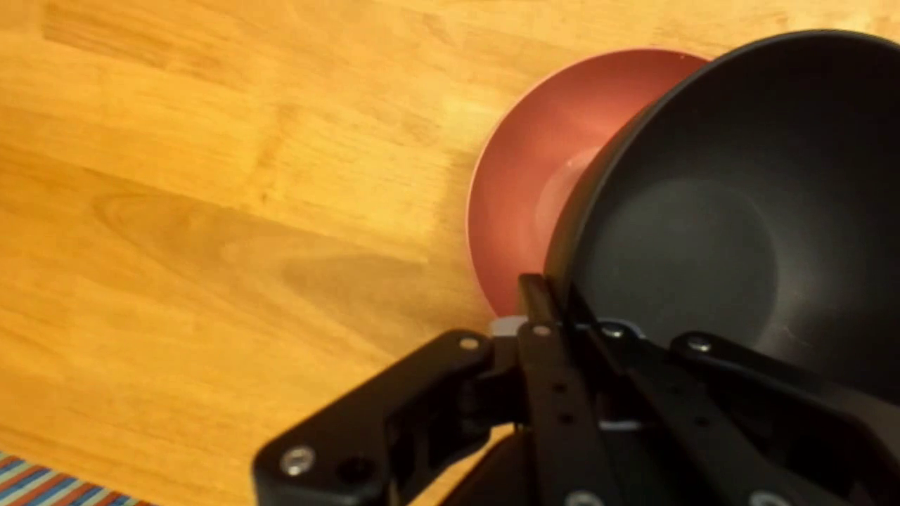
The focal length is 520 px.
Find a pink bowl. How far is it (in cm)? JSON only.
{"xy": [567, 117], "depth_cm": 29.7}
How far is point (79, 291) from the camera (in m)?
0.367
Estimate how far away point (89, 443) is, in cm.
37.4
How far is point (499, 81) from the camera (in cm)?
32.4
